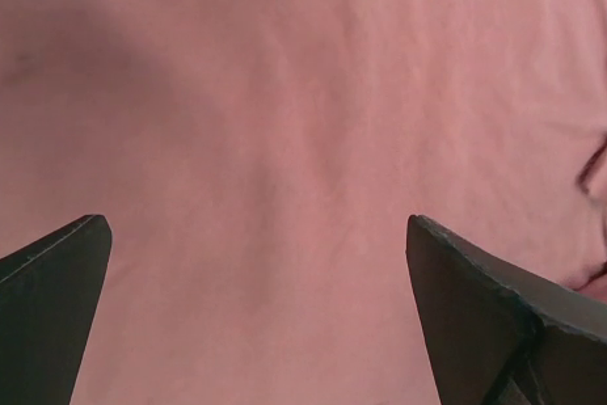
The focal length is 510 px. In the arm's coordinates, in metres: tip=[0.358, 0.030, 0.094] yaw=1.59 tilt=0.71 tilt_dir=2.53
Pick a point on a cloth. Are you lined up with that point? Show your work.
Cloth: at (256, 43)
Where the gripper would land, going straight down: (176, 149)
Error right in the image ~ 0.037 m
Error up in the image ~ 0.042 m
Image right, in the arm's axes = (cos(yaw), sin(yaw)) = (cos(1.59), sin(1.59)) = (-0.019, 1.000)
Image up, in the arm's axes = (-sin(yaw), cos(yaw)) = (-1.000, -0.019)
Move = error right * image right + error up * image up = 0.037 * (-0.019, 1.000) + 0.042 * (-1.000, -0.019) = (-0.043, 0.036) m
New position = tip + move = (0.358, 0.030) + (-0.043, 0.036) = (0.315, 0.066) m
Distance to move = sqrt((-0.043)**2 + 0.036**2) = 0.056 m
Lined up (within 0.02 m)? 0.056 >= 0.02, so no
